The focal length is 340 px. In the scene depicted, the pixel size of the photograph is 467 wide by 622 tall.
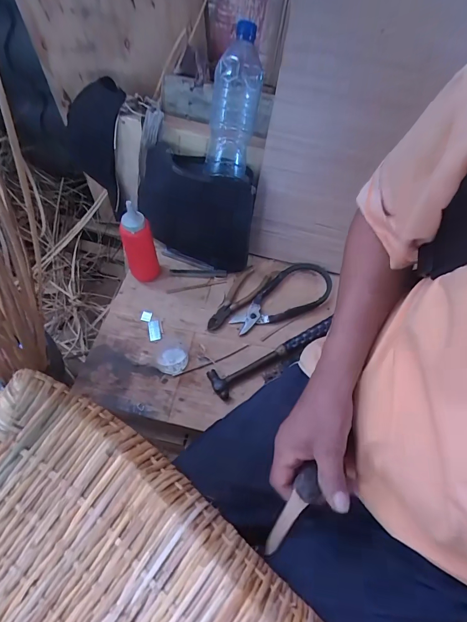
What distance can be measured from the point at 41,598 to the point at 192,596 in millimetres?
160

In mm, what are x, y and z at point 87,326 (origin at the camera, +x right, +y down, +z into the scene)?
(-400, 43, 935)

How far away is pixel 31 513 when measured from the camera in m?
0.36

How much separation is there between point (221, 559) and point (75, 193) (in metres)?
1.16

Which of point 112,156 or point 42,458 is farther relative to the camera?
point 112,156

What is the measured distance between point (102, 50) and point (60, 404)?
761mm

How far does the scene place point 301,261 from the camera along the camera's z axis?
70.7cm

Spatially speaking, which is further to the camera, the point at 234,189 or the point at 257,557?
the point at 234,189

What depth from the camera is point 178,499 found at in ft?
1.17

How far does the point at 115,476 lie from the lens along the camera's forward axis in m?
0.36

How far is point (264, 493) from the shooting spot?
16.17 inches

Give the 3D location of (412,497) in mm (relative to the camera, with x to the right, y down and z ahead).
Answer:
(164, 171, 313)

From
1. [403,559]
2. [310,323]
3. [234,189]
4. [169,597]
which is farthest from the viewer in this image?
[310,323]

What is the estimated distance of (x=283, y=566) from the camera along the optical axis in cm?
36.7

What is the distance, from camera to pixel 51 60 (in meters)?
0.76

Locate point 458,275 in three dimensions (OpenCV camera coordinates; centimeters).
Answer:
(17.0, -2.7, 25.8)

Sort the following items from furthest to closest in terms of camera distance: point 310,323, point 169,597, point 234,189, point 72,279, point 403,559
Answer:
1. point 72,279
2. point 310,323
3. point 234,189
4. point 403,559
5. point 169,597

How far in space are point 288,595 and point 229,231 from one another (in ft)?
1.85

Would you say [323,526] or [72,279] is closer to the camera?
[323,526]

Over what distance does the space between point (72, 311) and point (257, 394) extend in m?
0.66

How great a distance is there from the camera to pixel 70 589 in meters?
0.34

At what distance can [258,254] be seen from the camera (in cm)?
71.5

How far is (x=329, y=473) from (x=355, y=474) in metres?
0.06
